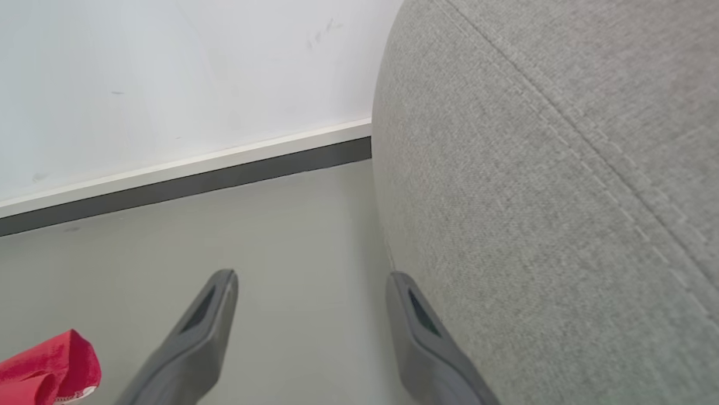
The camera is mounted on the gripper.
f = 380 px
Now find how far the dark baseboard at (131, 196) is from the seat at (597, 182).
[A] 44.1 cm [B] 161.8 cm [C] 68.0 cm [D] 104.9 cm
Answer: C
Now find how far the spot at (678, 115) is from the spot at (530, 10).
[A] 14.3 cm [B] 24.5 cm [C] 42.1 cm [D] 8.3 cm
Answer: D
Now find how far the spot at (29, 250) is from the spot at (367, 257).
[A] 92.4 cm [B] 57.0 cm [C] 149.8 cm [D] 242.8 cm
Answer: B
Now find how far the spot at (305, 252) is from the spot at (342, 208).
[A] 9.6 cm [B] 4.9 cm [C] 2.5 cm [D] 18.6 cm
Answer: A
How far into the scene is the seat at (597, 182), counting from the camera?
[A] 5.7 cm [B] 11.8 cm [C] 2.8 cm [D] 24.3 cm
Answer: B
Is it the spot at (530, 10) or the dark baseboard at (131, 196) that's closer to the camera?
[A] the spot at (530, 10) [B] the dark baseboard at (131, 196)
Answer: A
